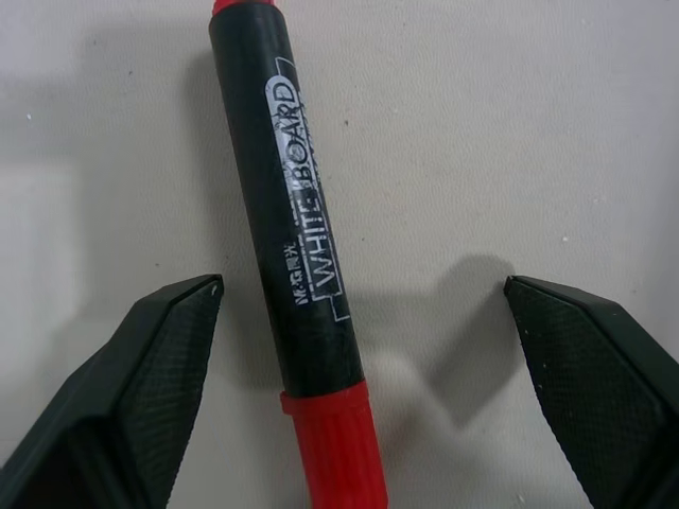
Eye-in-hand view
| the spot at <586, 477> depth (centimetres) | 7.2 |
| the spot at <37, 84> depth (centimetres) | 10.3 |
| lens-to-spot at <348, 360> distance (centimetres) | 8.9 |
| range the spot at <586, 477> to the spot at <250, 194> (centimetres) | 8.3 |
| d(the spot at <249, 235>, the spot at <37, 84>) (centimetres) | 6.5 |
| depth to the spot at <249, 235> (centimetres) | 10.4 |
